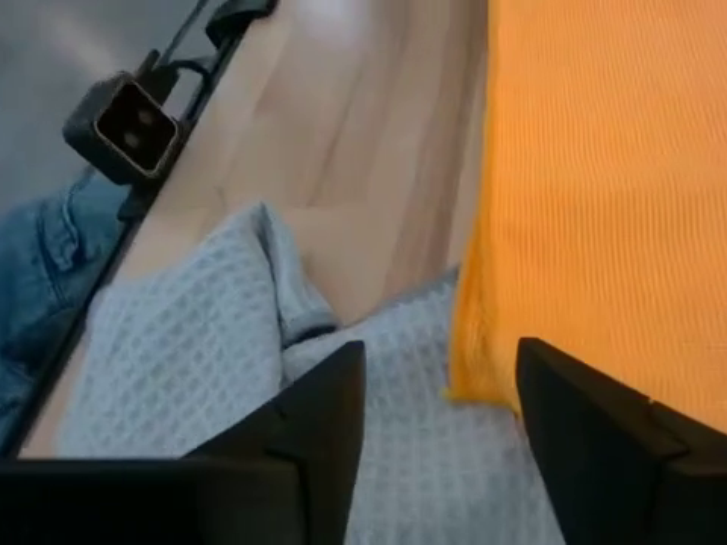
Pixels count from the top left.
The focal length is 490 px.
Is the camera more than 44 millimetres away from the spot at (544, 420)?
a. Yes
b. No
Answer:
a. Yes
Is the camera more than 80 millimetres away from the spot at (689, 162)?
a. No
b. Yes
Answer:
b. Yes
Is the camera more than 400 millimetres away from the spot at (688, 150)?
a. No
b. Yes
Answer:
a. No
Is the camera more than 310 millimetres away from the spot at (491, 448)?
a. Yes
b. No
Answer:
b. No
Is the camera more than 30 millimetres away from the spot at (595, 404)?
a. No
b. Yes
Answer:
b. Yes
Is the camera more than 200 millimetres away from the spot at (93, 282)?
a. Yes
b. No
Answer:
a. Yes
